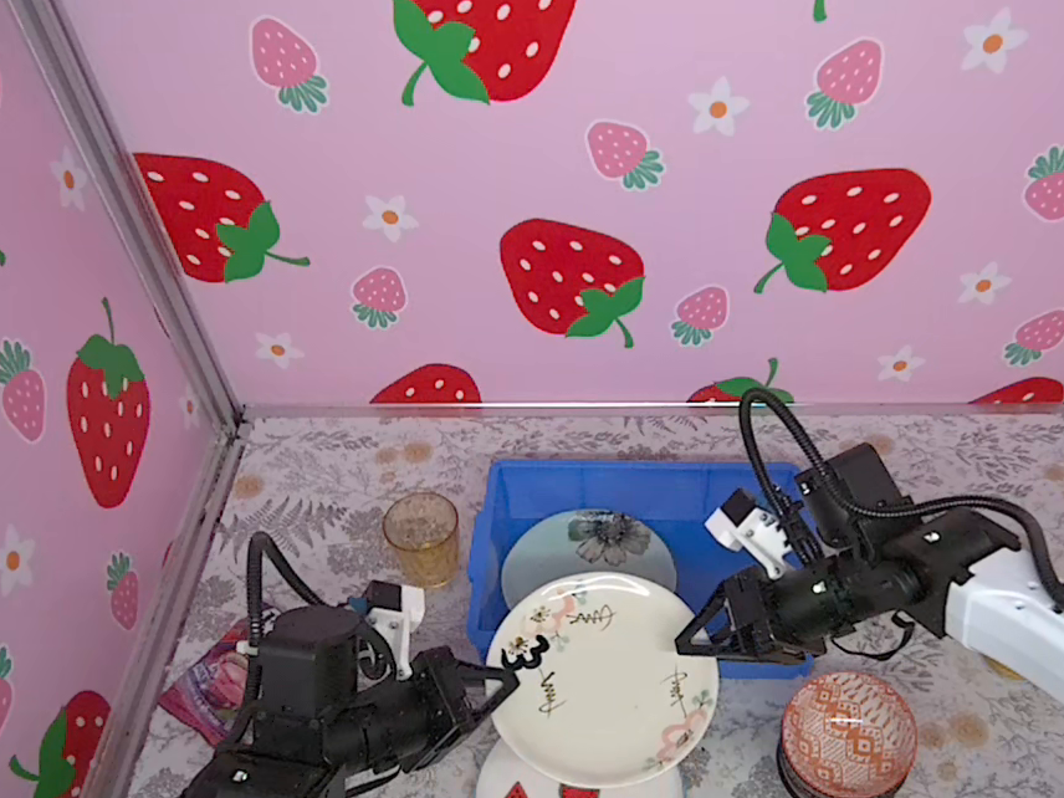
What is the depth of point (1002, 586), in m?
0.569
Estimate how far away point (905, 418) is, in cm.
123.9
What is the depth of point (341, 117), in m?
0.963
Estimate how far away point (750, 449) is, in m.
0.761
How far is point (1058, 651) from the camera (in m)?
0.533
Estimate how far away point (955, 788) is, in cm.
90.7
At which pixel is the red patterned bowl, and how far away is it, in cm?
(848, 736), 86.1 cm
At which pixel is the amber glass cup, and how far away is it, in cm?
(425, 541), 97.7 cm
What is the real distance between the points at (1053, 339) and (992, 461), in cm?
18.0
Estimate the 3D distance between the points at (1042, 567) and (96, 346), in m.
0.946
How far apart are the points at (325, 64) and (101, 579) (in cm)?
59.8
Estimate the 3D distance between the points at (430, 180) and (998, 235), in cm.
67.1
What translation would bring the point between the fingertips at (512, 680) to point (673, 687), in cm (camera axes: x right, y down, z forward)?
13.8, 0.7, 0.1
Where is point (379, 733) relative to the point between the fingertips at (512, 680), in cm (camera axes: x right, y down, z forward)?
-8.4, 1.5, -11.8
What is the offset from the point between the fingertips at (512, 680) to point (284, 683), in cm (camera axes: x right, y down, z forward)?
-13.2, -3.5, -18.0
